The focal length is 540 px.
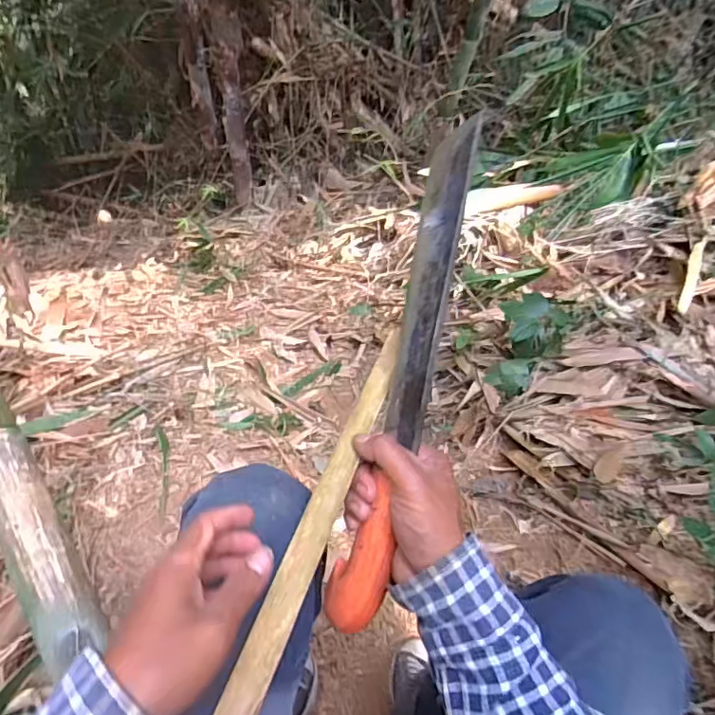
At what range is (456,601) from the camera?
1.153ft

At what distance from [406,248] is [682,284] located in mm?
822

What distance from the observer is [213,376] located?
186.2 centimetres

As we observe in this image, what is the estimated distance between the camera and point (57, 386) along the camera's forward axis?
4.684 feet

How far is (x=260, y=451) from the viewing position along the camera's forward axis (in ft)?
4.52

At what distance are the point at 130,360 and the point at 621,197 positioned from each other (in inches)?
67.53

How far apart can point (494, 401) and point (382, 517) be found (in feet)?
3.08

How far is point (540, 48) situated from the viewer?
2235mm

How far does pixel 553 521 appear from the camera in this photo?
1003 millimetres

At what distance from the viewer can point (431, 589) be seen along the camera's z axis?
356mm

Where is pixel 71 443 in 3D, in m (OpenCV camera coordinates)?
(-0.720, 0.215, 1.312)

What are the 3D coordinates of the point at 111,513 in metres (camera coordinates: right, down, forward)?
(-0.526, 0.331, 1.122)

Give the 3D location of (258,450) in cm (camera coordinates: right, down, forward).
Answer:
(-25.8, 23.9, 137.9)

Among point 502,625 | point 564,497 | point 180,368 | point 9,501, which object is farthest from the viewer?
point 180,368

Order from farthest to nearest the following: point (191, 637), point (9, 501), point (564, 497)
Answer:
point (564, 497) > point (9, 501) > point (191, 637)

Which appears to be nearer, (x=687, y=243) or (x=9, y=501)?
(x=9, y=501)

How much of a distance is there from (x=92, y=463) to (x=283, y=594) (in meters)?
1.09

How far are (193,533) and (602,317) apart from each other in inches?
53.52

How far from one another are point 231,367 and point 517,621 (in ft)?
5.40

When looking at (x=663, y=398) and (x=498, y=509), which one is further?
(x=663, y=398)

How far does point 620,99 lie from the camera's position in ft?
6.97

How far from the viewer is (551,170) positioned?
1.94 metres
